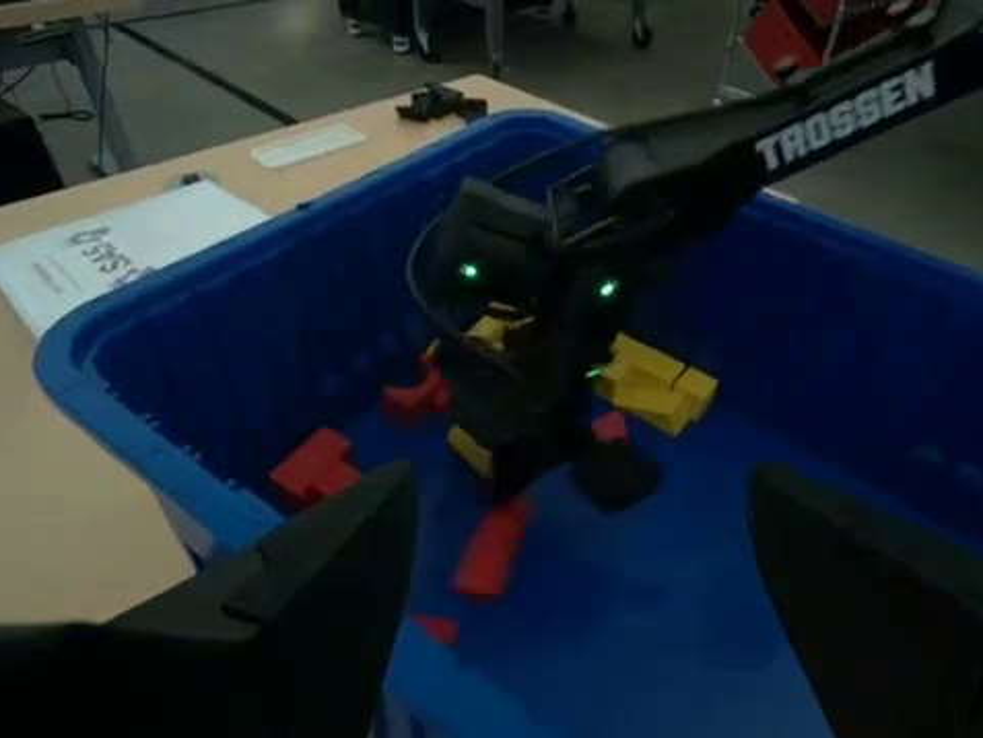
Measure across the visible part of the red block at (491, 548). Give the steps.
Real size: about 7.1 cm
Edges: (475, 593), (509, 503)
Size in pixels = sqrt((509 - 475)^2 + (593 - 503)^2) = 96 px
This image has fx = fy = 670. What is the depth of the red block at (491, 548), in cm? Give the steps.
Depth = focal length * real size / size in pixels = 670 * 7.1 / 96 = 49.6 cm
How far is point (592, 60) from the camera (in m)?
3.415
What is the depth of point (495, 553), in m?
0.471
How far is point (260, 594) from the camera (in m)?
0.063
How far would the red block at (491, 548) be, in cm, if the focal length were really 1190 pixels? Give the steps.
Depth = focal length * real size / size in pixels = 1190 * 7.1 / 96 = 88.0 cm
